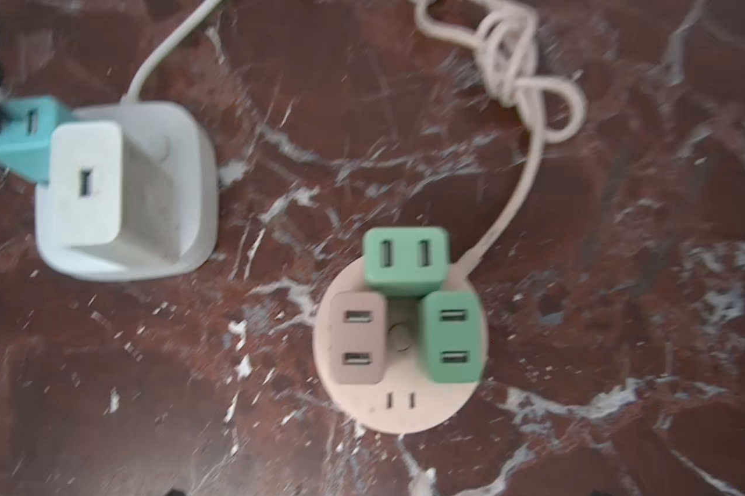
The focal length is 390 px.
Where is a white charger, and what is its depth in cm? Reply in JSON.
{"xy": [97, 194], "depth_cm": 17.8}
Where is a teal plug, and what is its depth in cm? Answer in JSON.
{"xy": [19, 140], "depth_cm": 19.2}
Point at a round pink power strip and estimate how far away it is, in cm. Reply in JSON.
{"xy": [401, 410], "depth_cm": 22.2}
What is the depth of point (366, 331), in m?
0.182
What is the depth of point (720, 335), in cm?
26.0
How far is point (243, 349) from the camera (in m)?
0.254
